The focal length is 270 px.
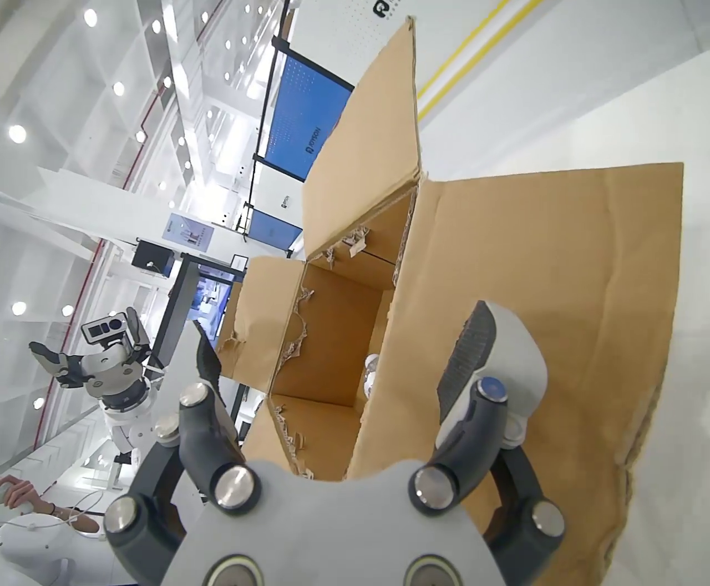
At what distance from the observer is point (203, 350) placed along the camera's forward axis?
0.315 feet

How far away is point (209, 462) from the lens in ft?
0.207

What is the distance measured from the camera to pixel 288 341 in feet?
1.420

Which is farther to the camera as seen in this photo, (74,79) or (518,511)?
(74,79)

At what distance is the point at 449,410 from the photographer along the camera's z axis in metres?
0.079

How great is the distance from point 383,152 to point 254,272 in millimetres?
354

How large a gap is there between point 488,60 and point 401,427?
1.976m

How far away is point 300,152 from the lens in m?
2.153

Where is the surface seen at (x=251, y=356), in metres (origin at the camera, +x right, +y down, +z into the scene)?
(-0.165, 0.110, 0.452)

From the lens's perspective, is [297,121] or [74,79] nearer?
[297,121]

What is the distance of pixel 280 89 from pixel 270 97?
4.70 inches

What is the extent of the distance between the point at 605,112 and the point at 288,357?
1.567 feet

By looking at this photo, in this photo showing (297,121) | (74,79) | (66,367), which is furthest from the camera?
(74,79)

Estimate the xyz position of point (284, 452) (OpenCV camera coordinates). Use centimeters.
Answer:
(-6.1, 15.3, 25.3)

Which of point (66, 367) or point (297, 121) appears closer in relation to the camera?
point (66, 367)

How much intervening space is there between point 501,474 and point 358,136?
0.267m

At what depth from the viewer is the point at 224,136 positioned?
516.1cm

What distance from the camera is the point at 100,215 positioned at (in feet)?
9.097

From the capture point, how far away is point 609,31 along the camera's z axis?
2.584ft

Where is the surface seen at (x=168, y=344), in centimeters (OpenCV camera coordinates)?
(-65.5, 19.3, 96.1)

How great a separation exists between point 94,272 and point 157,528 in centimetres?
547.6

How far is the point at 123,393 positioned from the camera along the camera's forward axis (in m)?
0.386

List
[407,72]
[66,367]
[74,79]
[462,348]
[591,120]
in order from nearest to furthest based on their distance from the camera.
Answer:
[462,348] → [407,72] → [591,120] → [66,367] → [74,79]
